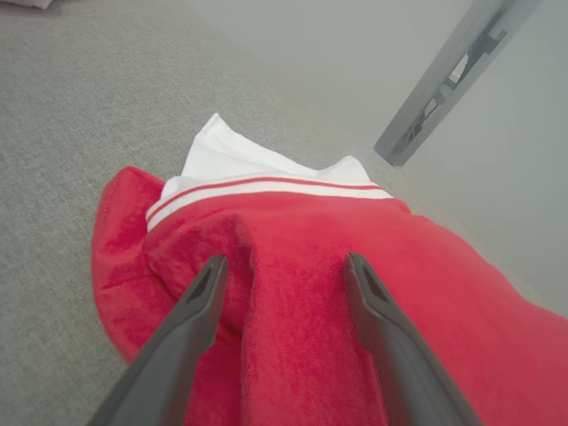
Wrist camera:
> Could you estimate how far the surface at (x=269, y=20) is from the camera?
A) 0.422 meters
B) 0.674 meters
B
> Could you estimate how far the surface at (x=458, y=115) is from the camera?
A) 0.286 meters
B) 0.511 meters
B
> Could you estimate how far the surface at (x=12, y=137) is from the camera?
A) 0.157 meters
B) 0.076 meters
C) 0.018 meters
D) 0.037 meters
A
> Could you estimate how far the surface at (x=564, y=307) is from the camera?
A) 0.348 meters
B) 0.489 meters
B
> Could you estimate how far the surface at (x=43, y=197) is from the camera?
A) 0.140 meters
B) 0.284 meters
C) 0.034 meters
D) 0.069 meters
A
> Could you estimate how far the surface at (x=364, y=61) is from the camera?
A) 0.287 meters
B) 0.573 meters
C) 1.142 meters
B
